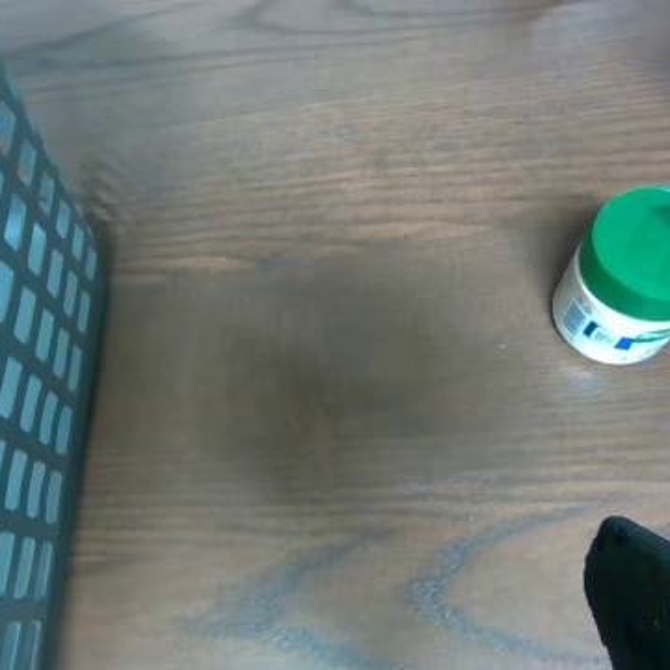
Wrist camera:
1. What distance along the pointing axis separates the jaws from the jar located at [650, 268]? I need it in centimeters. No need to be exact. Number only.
20
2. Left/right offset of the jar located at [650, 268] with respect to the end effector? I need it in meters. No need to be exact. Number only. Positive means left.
-0.17
